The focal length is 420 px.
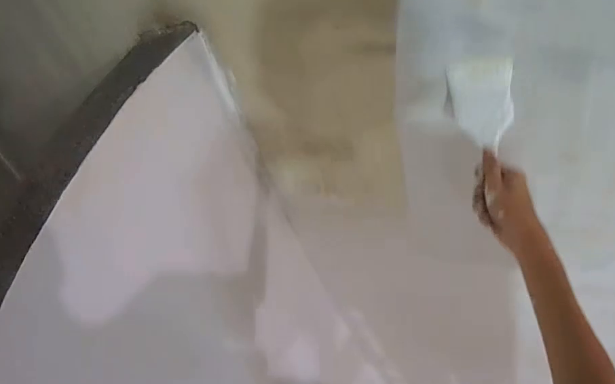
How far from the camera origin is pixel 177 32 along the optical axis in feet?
1.912

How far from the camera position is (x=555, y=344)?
0.357 meters

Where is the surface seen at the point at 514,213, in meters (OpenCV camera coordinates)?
(0.220, 0.022, 0.410)

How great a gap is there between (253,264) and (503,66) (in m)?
0.566

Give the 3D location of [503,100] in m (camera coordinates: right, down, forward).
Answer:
(0.236, -0.115, 0.464)

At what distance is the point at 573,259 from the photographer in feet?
2.229

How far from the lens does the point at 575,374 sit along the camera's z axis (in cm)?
33.1

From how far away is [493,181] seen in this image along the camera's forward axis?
0.438 m

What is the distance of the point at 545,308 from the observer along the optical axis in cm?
37.3

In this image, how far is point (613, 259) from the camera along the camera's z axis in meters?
0.654

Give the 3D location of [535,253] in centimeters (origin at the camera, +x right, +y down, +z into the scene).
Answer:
(23.6, 6.4, 38.8)

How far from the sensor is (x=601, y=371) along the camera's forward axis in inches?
12.45

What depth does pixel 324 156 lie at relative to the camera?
28.17 inches

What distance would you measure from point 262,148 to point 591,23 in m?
0.562
